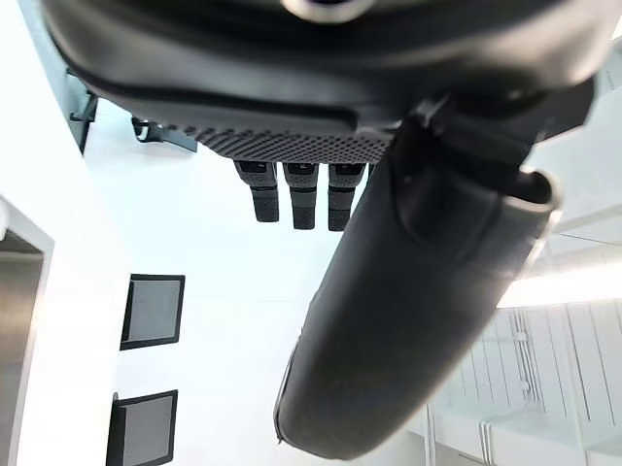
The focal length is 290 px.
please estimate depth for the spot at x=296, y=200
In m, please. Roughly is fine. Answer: 0.15 meters
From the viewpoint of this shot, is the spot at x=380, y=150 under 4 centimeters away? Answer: no
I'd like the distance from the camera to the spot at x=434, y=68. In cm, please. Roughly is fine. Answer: 4 centimeters
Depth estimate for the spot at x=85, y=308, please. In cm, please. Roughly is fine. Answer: 56 centimeters
